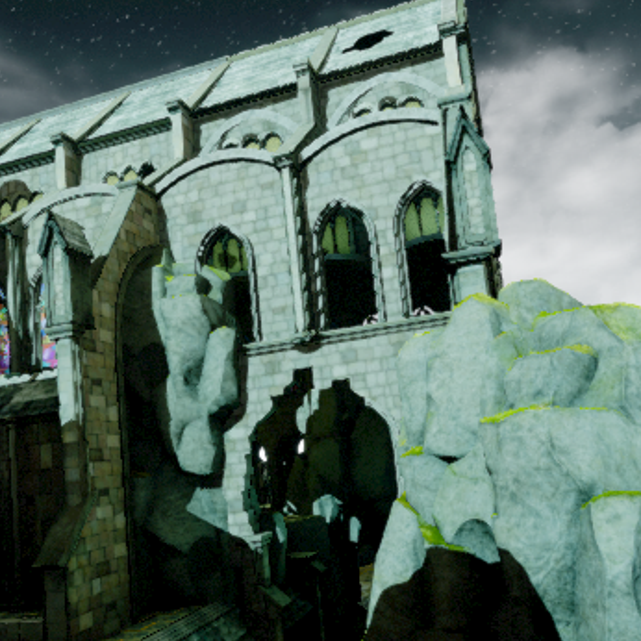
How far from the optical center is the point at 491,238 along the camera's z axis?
14183mm

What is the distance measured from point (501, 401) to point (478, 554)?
3.26 metres

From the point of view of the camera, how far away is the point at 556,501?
9.88 meters

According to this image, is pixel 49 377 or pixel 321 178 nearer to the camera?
pixel 49 377

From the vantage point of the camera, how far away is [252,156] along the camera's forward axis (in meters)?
22.3

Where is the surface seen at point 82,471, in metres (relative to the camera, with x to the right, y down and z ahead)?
(-6.73, 4.38, 17.01)

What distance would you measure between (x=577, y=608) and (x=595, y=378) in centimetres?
418

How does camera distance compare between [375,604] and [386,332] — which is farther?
[386,332]

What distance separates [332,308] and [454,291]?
76.9 feet

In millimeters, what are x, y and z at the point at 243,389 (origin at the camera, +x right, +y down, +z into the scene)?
(-2597, 2499, 20603)

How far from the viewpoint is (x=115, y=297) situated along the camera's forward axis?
20.0 metres

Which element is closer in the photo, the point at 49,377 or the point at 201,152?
the point at 49,377

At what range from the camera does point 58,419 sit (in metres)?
18.3

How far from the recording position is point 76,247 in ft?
60.9

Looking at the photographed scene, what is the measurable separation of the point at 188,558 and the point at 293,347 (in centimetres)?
776

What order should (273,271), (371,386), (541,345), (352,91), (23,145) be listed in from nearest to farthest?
(541,345) → (371,386) → (273,271) → (352,91) → (23,145)

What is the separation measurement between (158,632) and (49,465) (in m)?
5.99

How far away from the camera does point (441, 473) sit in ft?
41.6

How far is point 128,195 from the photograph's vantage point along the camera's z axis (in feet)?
73.0

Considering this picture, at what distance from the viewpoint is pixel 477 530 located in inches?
457

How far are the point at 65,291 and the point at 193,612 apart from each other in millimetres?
10511

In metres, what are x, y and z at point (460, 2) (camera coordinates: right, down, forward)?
(6.54, -14.34, 28.74)

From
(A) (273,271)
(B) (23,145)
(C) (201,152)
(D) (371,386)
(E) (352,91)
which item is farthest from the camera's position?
(B) (23,145)
